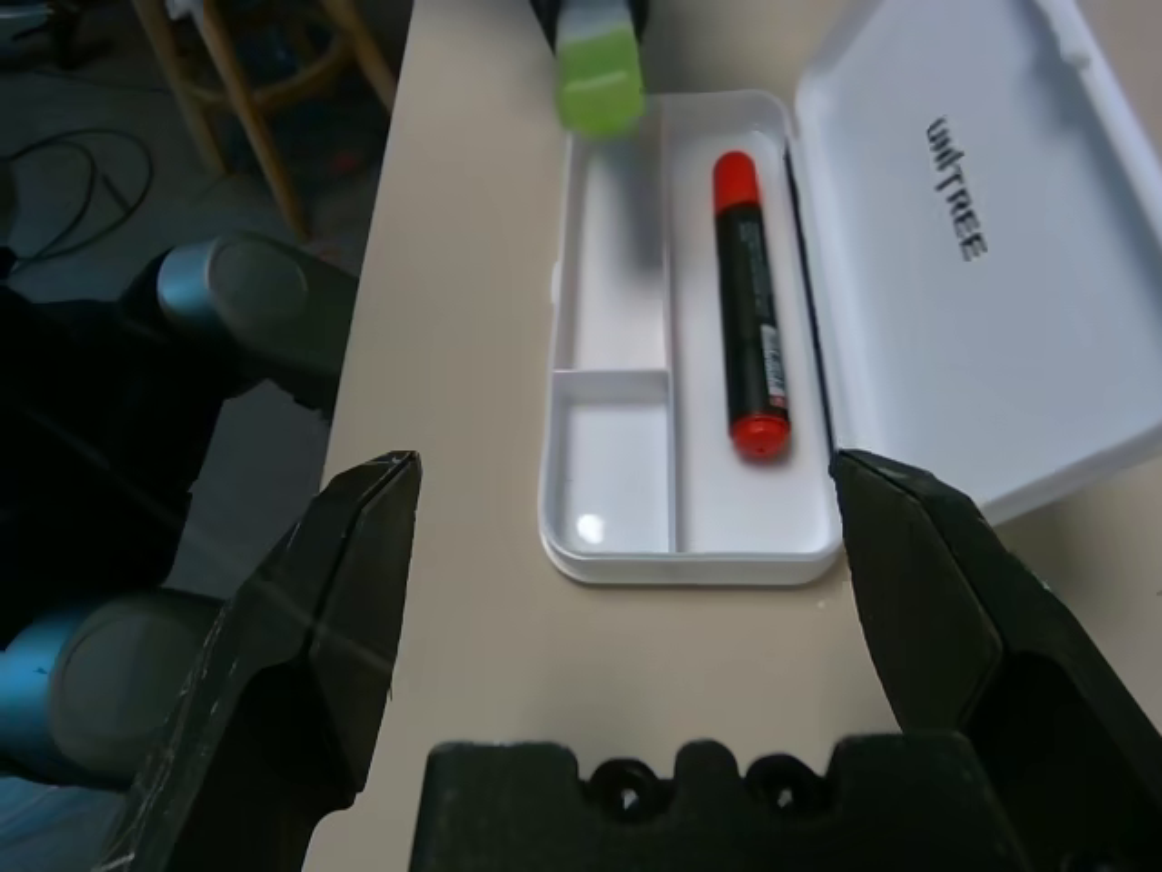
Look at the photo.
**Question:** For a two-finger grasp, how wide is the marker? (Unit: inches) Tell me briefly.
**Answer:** Somewhere near 0.6 inches.

